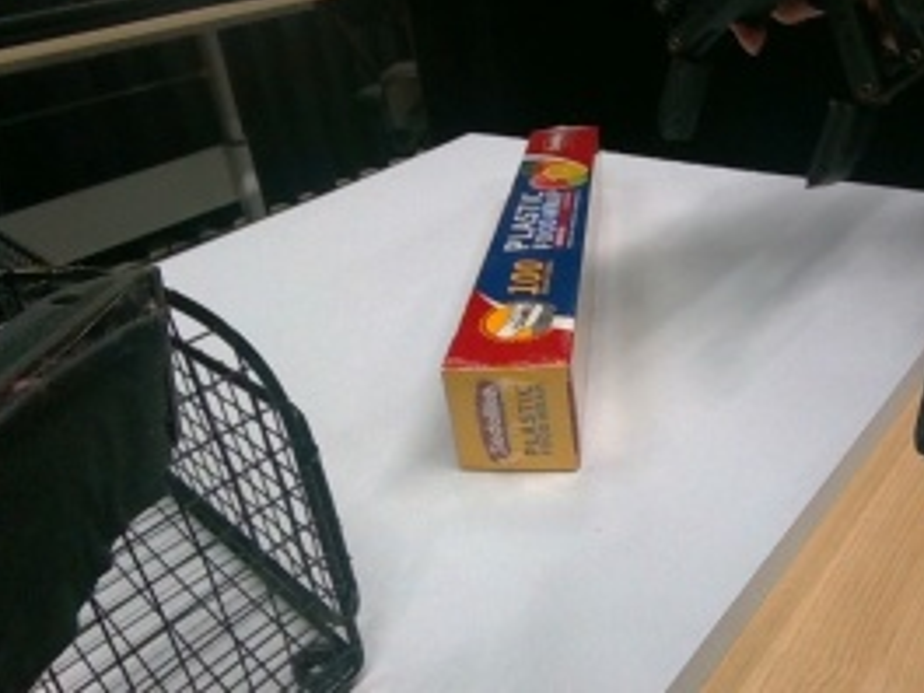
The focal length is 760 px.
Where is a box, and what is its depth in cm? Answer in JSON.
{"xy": [516, 358], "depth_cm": 30.4}
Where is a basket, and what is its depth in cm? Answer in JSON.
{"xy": [222, 610], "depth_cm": 26.7}
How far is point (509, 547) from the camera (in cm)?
28.4
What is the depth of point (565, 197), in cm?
45.7
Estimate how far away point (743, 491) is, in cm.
29.3
